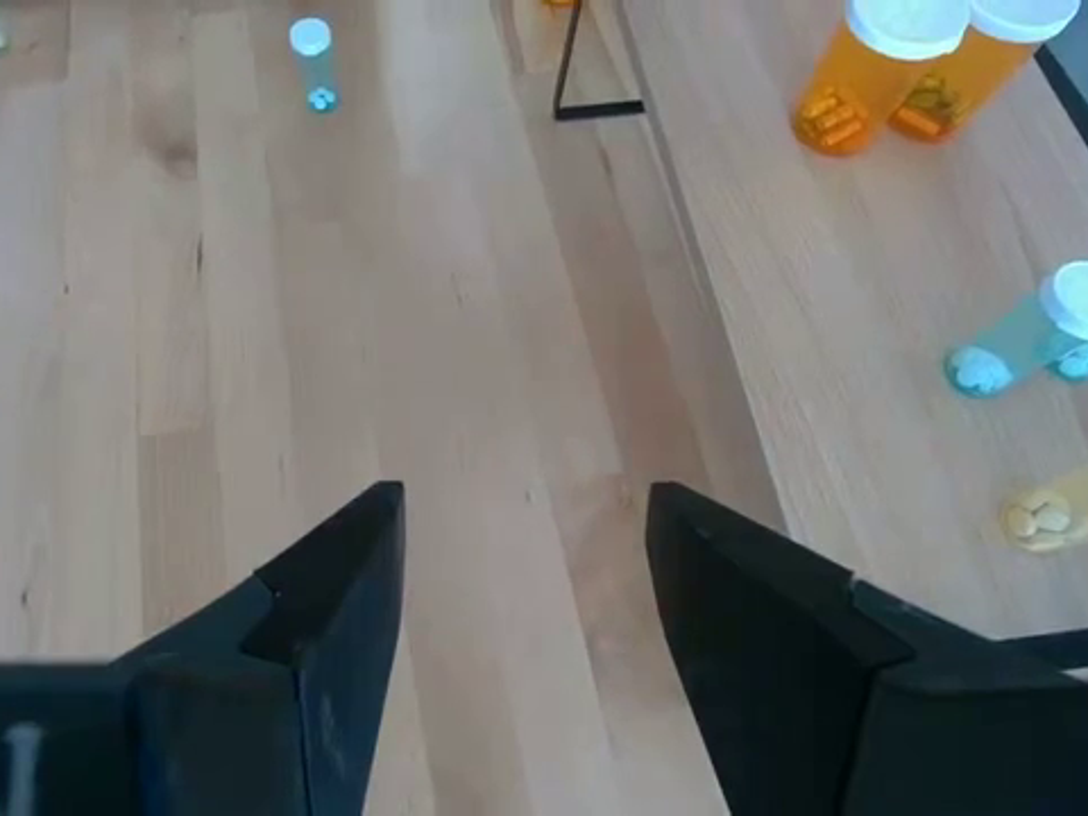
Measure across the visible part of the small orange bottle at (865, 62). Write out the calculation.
Real span ≈ 3.9 cm
Edges: (829, 45), (913, 86)
Apparent span = √((913 - 829)² + (86 - 45)²) = 93 px
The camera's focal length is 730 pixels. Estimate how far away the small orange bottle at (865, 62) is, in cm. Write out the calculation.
Distance from the camera = focal length × real span / apparent span = 730 × 3.9 / 93 = 30.6 cm
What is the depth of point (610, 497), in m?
0.42
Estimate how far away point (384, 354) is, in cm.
45.9
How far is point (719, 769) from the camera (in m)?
0.09
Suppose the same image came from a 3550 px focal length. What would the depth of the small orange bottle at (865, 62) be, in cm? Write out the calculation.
Distance from the camera = focal length × real span / apparent span = 3550 × 3.9 / 93 = 148.9 cm
